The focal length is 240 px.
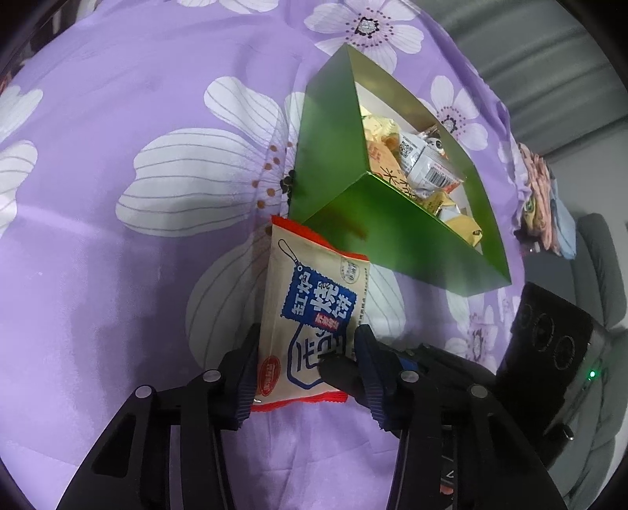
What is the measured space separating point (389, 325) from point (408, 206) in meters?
0.100

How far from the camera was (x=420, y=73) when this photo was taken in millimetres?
344

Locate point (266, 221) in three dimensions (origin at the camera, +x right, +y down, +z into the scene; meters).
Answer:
(-0.026, -0.027, 0.138)

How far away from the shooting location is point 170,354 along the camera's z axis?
0.089 m

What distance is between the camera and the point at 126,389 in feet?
0.230

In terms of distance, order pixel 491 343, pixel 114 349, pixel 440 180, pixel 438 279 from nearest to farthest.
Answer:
pixel 114 349
pixel 440 180
pixel 438 279
pixel 491 343

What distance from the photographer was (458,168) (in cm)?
30.8

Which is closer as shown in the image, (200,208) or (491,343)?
(200,208)

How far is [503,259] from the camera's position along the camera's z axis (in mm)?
238

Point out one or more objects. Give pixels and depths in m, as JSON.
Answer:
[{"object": "green box", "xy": [334, 188], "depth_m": 0.112}, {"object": "purple flowered cloth", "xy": [157, 118], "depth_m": 0.107}]

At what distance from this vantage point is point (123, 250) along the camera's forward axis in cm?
8.7

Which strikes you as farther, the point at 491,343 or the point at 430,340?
the point at 491,343

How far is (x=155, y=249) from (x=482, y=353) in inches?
15.61

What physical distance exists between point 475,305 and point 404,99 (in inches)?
11.66

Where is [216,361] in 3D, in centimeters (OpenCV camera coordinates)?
(-4.4, 4.3, 10.0)

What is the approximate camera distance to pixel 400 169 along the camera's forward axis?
186 mm

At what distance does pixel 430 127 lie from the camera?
243 mm

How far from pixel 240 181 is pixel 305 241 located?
0.062 metres
